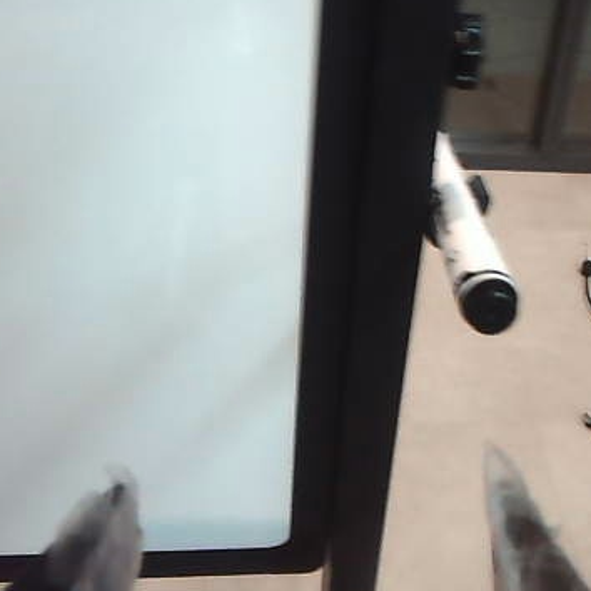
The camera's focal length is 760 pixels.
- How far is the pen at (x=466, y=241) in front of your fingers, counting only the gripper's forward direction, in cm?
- around 11.1 cm
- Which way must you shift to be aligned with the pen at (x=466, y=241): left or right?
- right
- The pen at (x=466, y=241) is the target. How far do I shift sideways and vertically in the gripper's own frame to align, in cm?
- right 3.0 cm; down 3.7 cm
